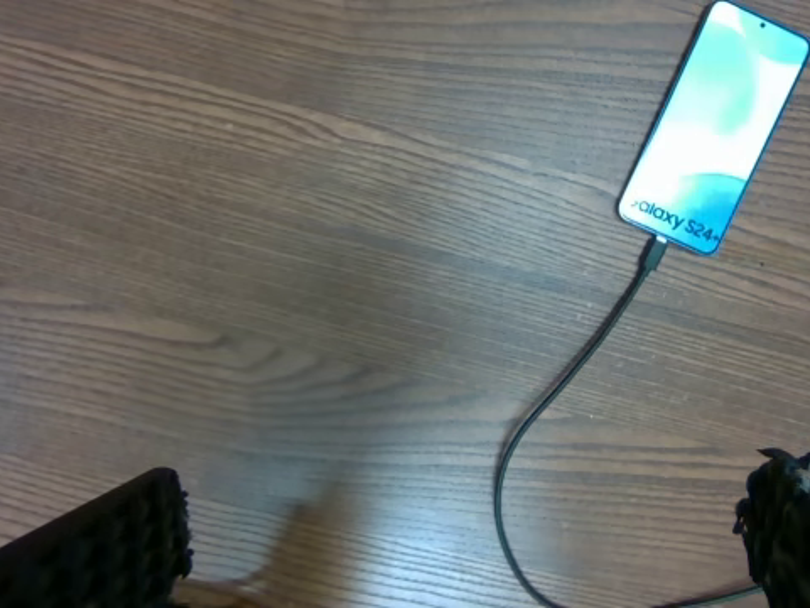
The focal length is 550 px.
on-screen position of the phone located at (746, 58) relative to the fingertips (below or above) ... Above.
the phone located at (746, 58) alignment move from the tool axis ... 19.7 centimetres right; 6.1 centimetres up.
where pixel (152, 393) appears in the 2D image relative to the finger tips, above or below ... Above.
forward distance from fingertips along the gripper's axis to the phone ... 32.6 centimetres.
